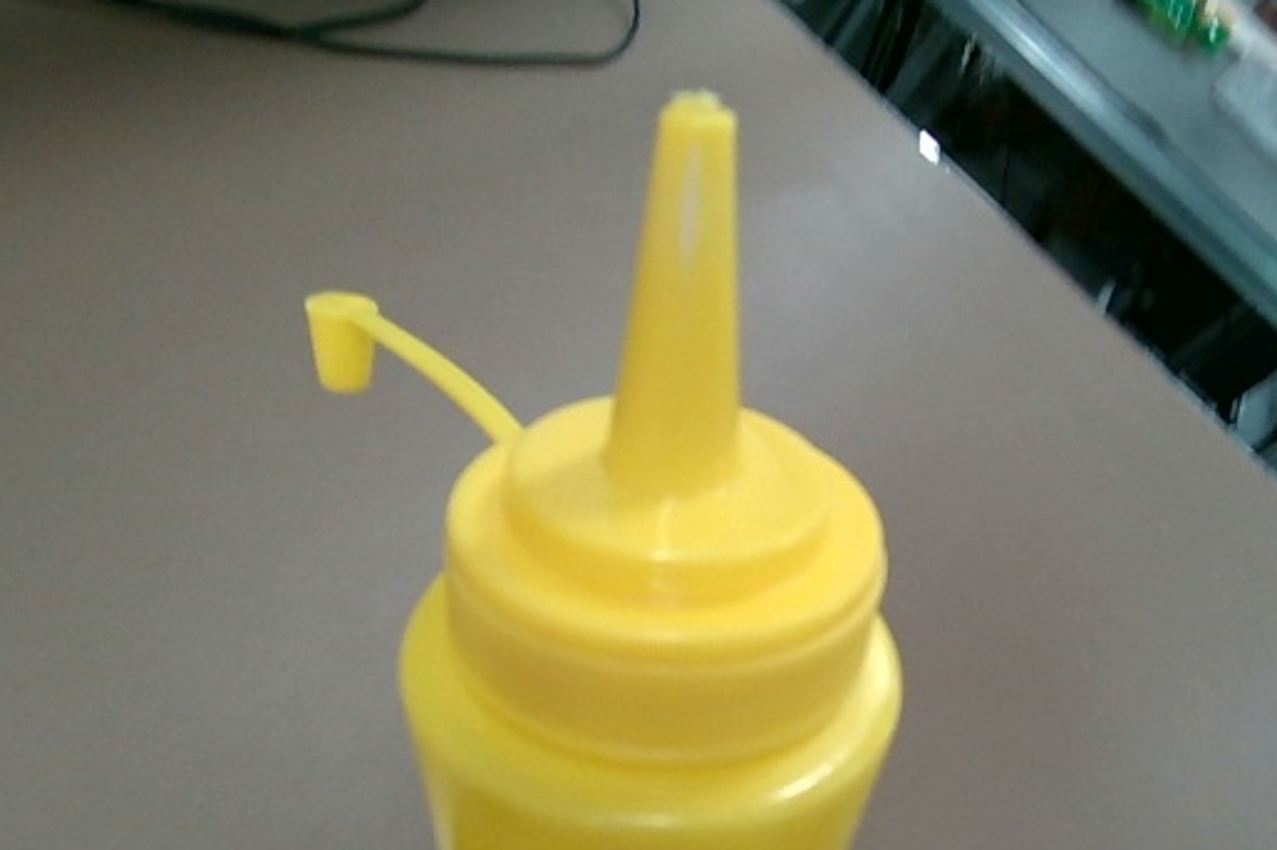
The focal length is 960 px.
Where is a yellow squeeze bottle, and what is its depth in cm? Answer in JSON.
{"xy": [648, 675], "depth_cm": 7.0}
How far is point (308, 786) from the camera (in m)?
0.305
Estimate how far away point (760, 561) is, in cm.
7.2
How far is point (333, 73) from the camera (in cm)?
49.6
